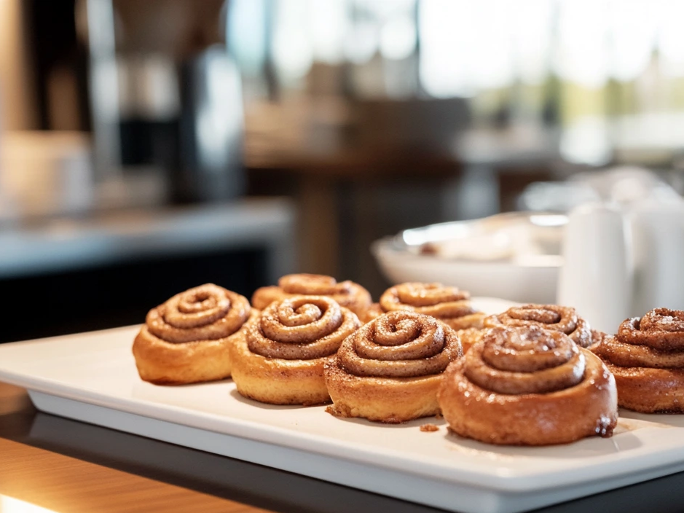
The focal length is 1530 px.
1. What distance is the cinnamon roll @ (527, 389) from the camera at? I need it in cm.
approx. 72.5 centimetres
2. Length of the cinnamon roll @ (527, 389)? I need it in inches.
approx. 3.2 inches
